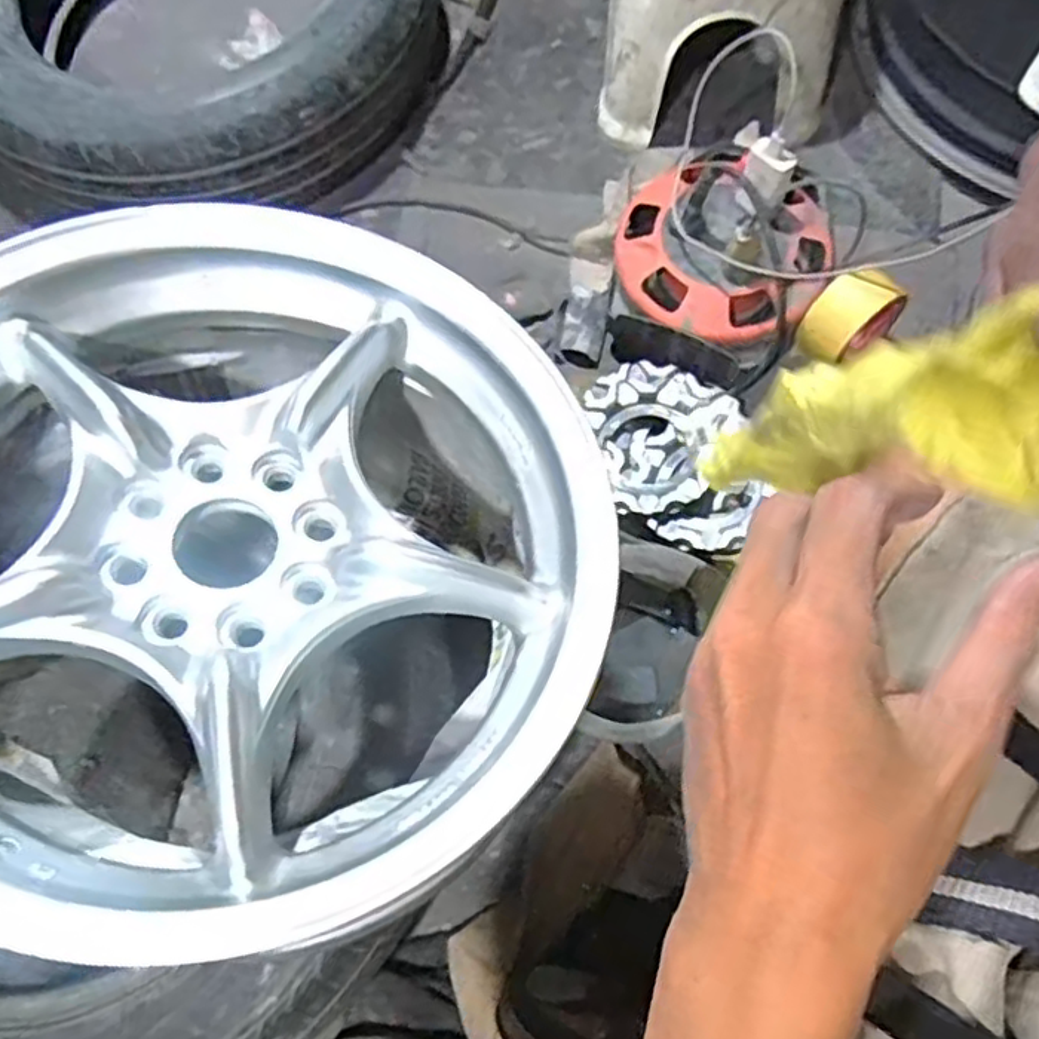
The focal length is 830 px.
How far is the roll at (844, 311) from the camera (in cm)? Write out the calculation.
Edge pixels: (884, 273), (812, 361)
True span ≈ 10.7 cm
Span in pixels = √((884 - 812)² + (361 - 273)²) = 114 px
Depth = focal length · true span / span in pixels = 830 · 10.7 / 114 = 77.9 cm
